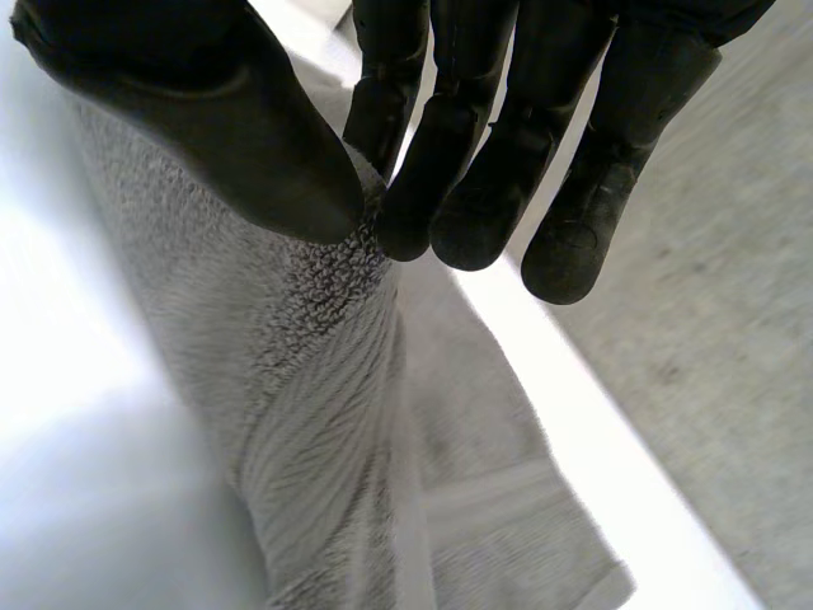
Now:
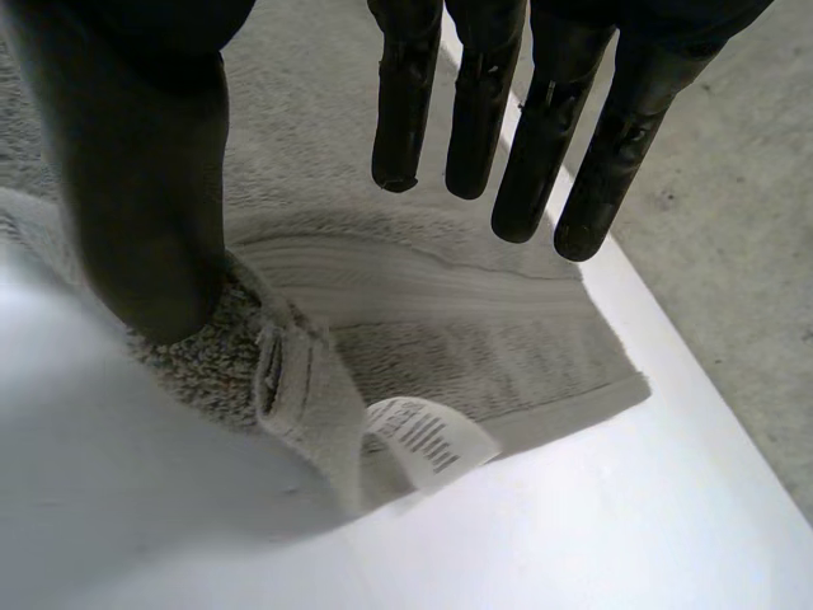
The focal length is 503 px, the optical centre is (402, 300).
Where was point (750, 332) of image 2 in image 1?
[775, 522]
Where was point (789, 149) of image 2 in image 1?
[789, 332]
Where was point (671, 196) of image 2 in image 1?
[675, 369]
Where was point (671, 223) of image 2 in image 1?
[677, 397]
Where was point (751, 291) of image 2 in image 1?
[770, 477]
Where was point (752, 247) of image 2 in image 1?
[765, 429]
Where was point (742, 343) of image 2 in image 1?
[769, 534]
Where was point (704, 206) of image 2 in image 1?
[709, 383]
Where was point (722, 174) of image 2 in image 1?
[724, 352]
